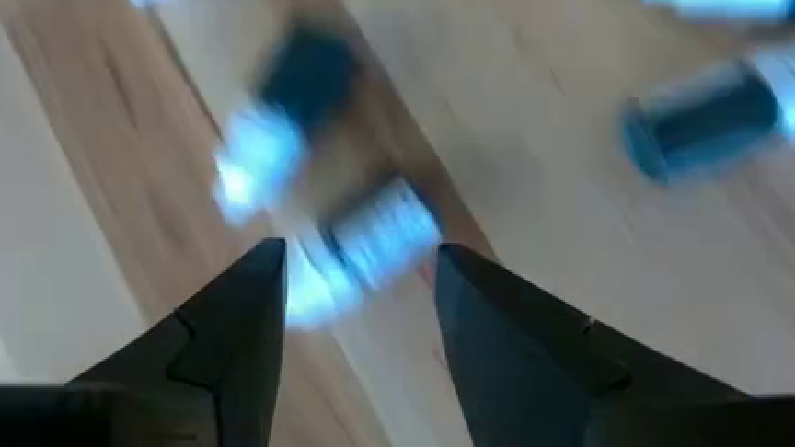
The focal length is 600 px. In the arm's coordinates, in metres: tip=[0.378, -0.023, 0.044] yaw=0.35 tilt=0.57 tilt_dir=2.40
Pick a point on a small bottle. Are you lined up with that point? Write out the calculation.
Small bottle: pixel (359, 241)
Going straight down, the gripper lands at: (392, 270)
Gap right in the image ≈ -0.007 m
Gap up in the image ≈ 0.007 m
Image right, in the arm's axes = (cos(yaw), sin(yaw)) = (cos(0.35), sin(0.35)) = (0.939, 0.343)
Image up, in the arm's axes = (-sin(yaw), cos(yaw)) = (-0.343, 0.939)
Move = gap right · image right + gap up · image up = -0.007 · (0.939, 0.343) + 0.007 · (-0.343, 0.939) = (-0.009, 0.004) m
Target = tip + move = (0.378, -0.023) + (-0.009, 0.004) = (0.369, -0.019) m
Distance to move = √((-0.009)² + 0.004²) = 0.010 m
Lined up (within 0.02 m)? 0.010 < 0.02, so yes
